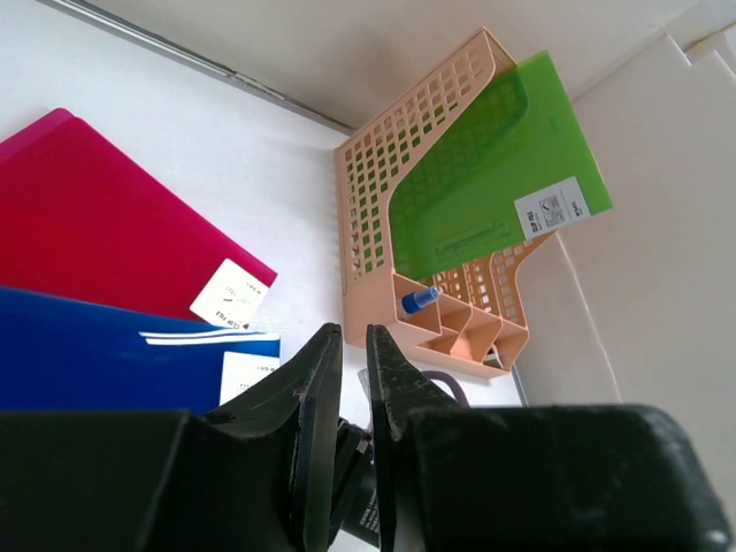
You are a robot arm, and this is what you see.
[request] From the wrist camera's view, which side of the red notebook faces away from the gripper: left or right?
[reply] left
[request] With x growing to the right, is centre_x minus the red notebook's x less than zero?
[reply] no
